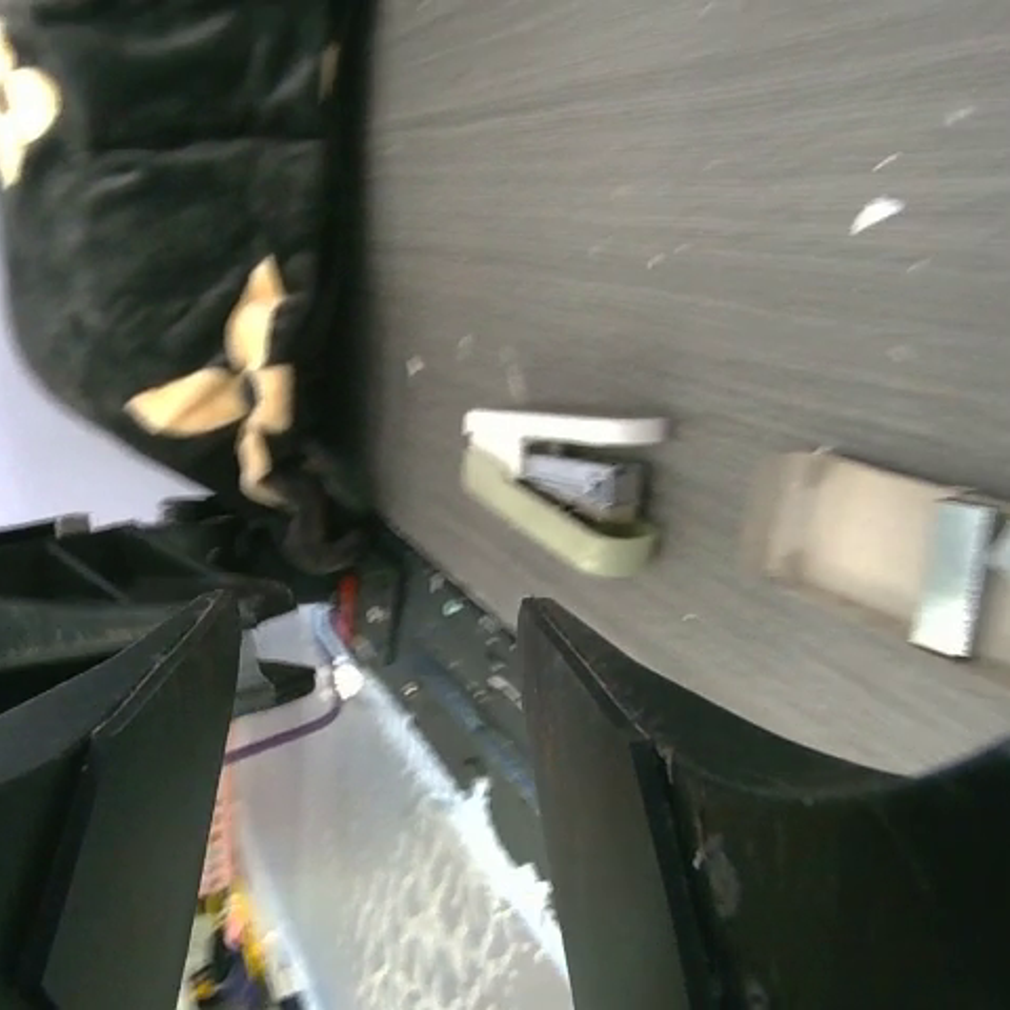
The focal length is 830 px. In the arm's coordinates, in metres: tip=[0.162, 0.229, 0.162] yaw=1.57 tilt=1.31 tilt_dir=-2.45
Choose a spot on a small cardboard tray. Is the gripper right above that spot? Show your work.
Small cardboard tray: at (853, 537)
Going straight down, the gripper lands at: (921, 576)
Gap right in the image ≈ -0.019 m
Gap up in the image ≈ 0.009 m
Image right, in the arm's axes = (cos(yaw), sin(yaw)) = (cos(1.57), sin(1.57)) = (0.001, 1.000)
Image up, in the arm's axes = (-sin(yaw), cos(yaw)) = (-1.000, 0.001)
Move = gap right * image right + gap up * image up = -0.019 * (0.001, 1.000) + 0.009 * (-1.000, 0.001) = (-0.009, -0.019) m
Goal = tip + move = (0.162, 0.229) + (-0.009, -0.019) = (0.153, 0.210) m
Length of the move = sqrt((-0.009)^2 + (-0.019)^2) = 0.021 m
Lined up (within 0.02 m)? 0.021 >= 0.02, so no
